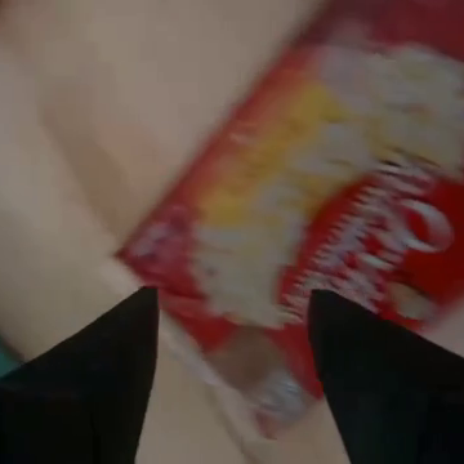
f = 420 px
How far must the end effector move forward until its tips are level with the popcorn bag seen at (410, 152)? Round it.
5 cm more.
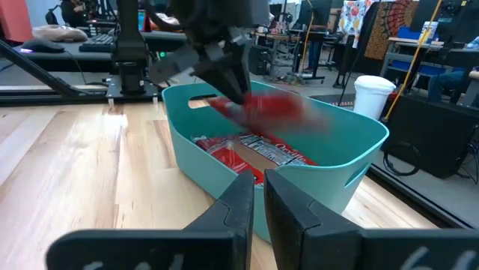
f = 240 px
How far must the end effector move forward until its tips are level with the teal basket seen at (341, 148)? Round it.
21 cm more.
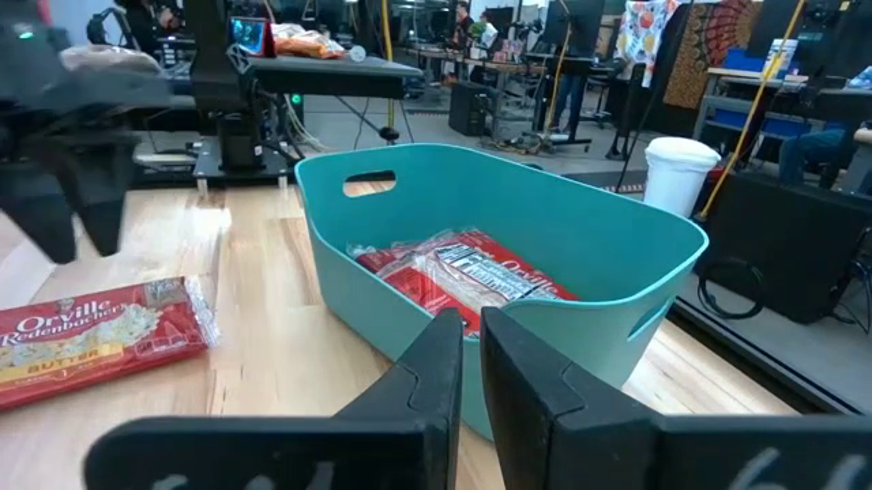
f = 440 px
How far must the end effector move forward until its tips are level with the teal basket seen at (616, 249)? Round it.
22 cm more.
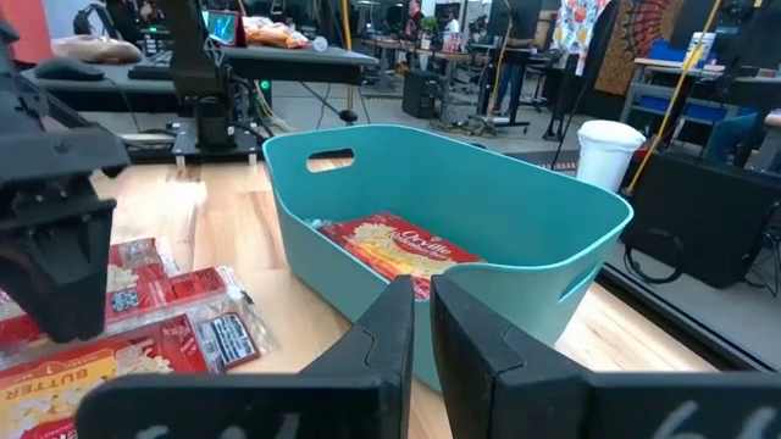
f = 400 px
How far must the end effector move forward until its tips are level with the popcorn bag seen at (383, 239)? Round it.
27 cm more.
